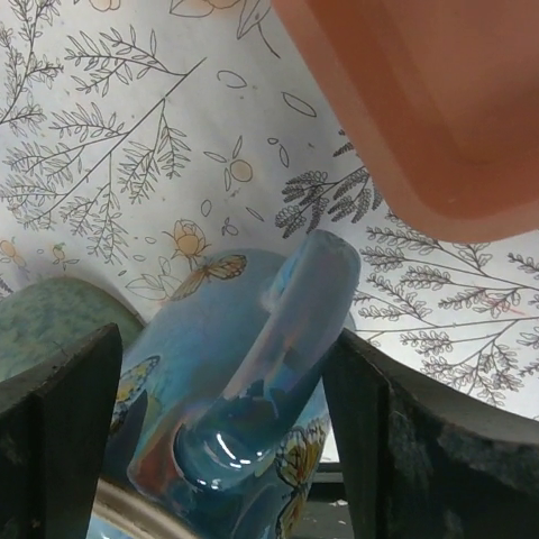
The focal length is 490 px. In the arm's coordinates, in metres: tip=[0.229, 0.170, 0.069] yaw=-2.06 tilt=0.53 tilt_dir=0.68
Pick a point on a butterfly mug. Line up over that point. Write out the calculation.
Butterfly mug: pixel (219, 418)
Spot straight below the gripper: (219, 334)
Gap right in the picture ~ 0.018 m
Gap up in the picture ~ 0.013 m (as if seen from straight overhead; perspective puts the point's pixel below the landing spot)
Picture right, in the arm's axes = (cos(yaw), sin(yaw)) = (cos(-2.06), sin(-2.06)) = (-0.470, -0.883)
Picture up, in the arm's axes = (-sin(yaw), cos(yaw)) = (0.883, -0.470)
Move = gap right * picture right + gap up * picture up = 0.018 * (-0.470, -0.883) + 0.013 * (0.883, -0.470) = (0.003, -0.022) m
New position = tip + move = (0.229, 0.170) + (0.003, -0.022) = (0.232, 0.148) m
Length of the move = sqrt(0.003**2 + (-0.022)**2) = 0.022 m
Lined up before moving (within 0.02 m)? 0.022 >= 0.02, so no
